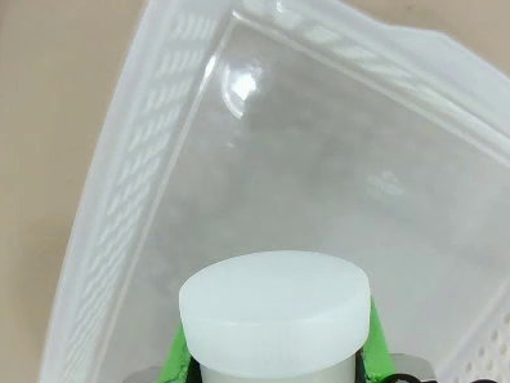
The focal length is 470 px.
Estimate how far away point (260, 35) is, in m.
0.18
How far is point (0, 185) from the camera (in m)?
0.21
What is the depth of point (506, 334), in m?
0.22
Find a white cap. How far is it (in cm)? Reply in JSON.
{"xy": [267, 315], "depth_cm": 11.0}
